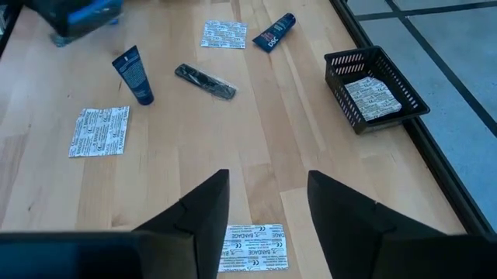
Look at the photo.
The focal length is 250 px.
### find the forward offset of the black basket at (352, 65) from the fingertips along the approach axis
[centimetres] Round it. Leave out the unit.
39

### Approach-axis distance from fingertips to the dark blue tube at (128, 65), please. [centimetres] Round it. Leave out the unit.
29

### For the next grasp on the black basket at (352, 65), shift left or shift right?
right

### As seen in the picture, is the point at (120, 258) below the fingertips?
yes

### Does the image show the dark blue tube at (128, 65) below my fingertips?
no

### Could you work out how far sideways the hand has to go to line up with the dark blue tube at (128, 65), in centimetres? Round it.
19 to the left

